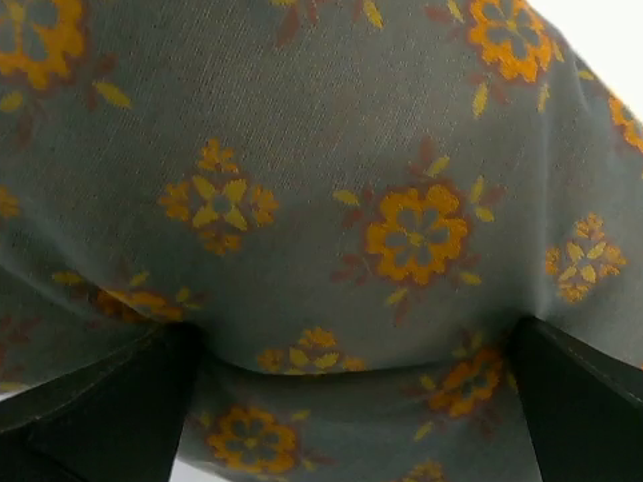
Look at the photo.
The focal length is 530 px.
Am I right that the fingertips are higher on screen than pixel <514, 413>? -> yes
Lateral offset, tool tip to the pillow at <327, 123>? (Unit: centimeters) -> left: 0.5 centimetres
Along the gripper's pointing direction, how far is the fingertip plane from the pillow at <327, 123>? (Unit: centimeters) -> 0.9 centimetres
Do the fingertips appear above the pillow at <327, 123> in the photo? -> no
